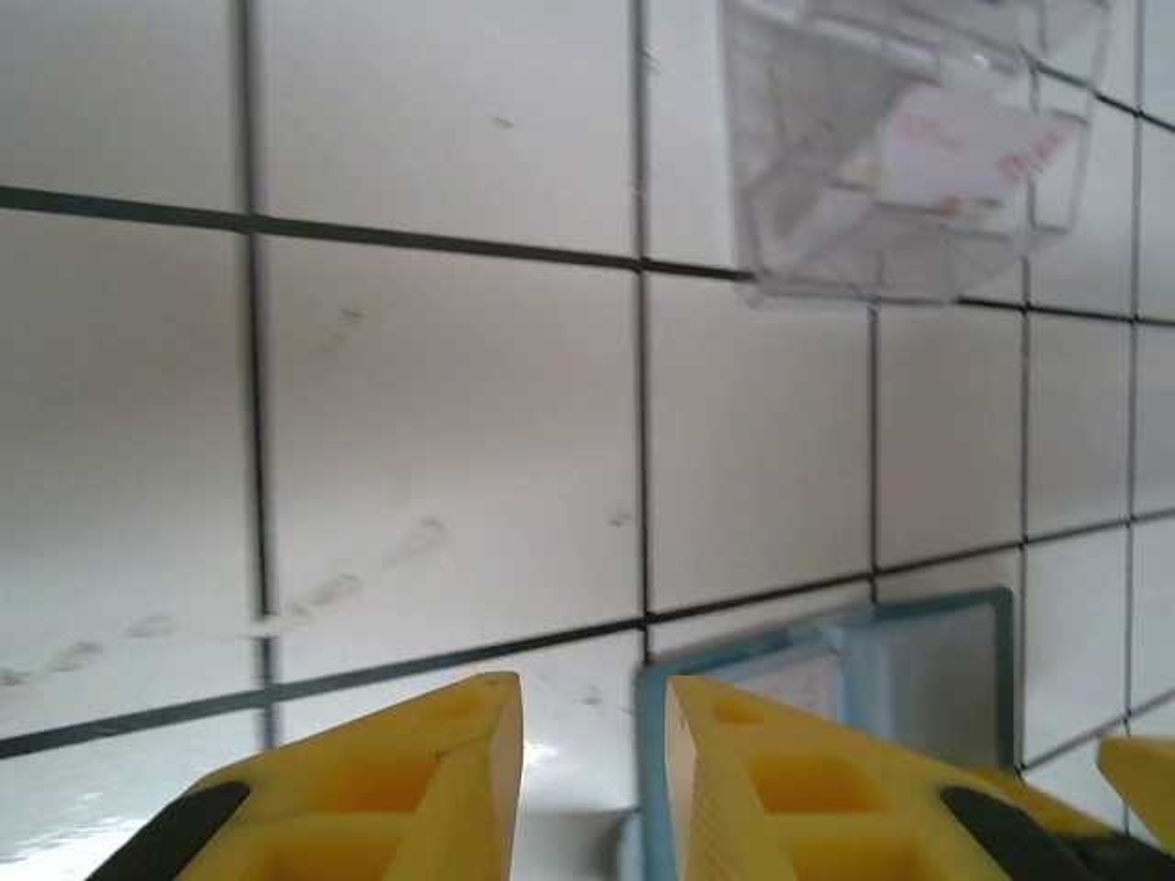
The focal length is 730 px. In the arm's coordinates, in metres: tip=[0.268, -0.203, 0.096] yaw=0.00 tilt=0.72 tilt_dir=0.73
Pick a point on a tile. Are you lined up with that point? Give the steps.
Tile: at (123, 524)
Where the gripper would land if it went straight down: (384, 590)
Offset right in the picture ≈ -0.051 m
Offset up in the picture ≈ 0.018 m
Picture right, in the arm's axes = (cos(yaw), sin(yaw)) = (cos(0.00), sin(0.00)) = (1.000, 0.000)
Picture up, in the arm's axes = (-sin(yaw), cos(yaw)) = (0.000, 1.000)
Move = offset right × picture right + offset up × picture up = -0.051 × (1.000, 0.000) + 0.018 × (0.000, 1.000) = (-0.051, 0.018) m
Goal = tip + move = (0.268, -0.203) + (-0.051, 0.018) = (0.217, -0.185) m
Length of the move = √((-0.051)² + 0.018²) = 0.054 m
Lined up (within 0.02 m)? 0.054 ≥ 0.02, so no
